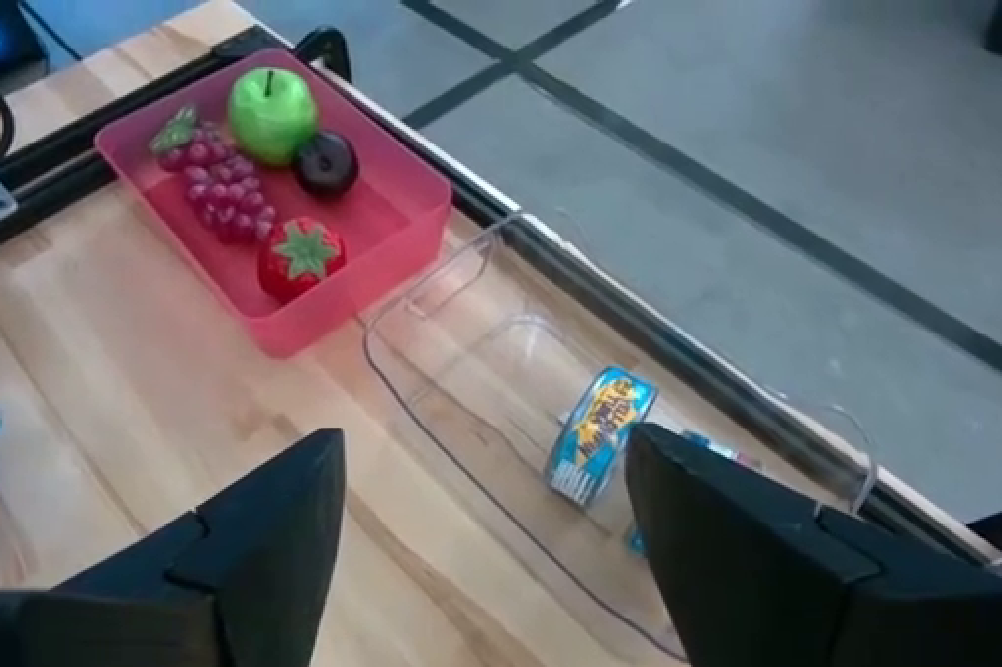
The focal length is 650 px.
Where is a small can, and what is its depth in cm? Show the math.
Position in the image: (602, 428)
Edges: (562, 496), (631, 373)
Size in pixels = √((631 − 562)² + (496 − 373)²) = 141 px
True size ≈ 8.3 cm
Distance from the camera = focal length × true size ÷ size in pixels = 650 × 8.3 ÷ 141 = 38.3 cm
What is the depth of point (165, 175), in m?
0.560
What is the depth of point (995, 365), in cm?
145.2
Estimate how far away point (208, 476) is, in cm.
44.0
